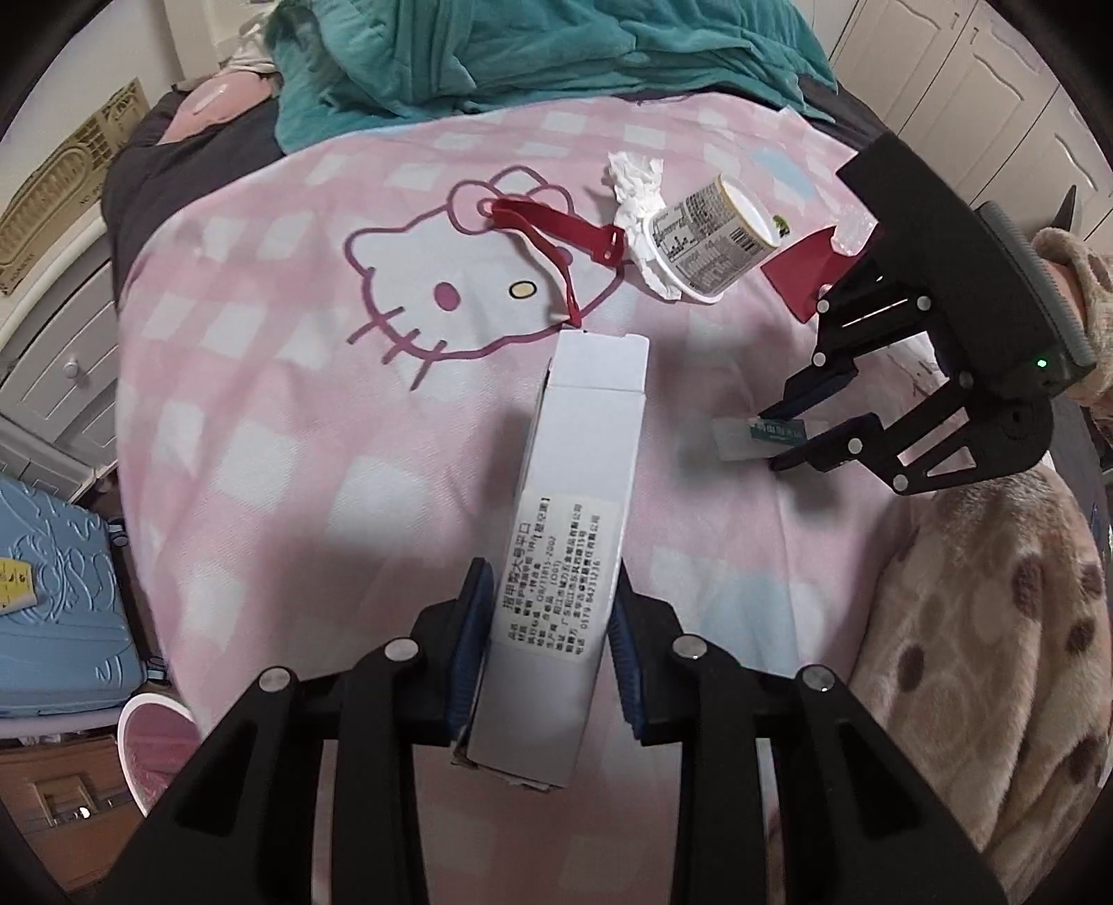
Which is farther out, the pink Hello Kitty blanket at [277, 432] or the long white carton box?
The pink Hello Kitty blanket

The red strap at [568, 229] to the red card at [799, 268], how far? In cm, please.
17.7 cm

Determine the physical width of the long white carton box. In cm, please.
2.8 cm

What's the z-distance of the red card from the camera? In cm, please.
25.4 cm

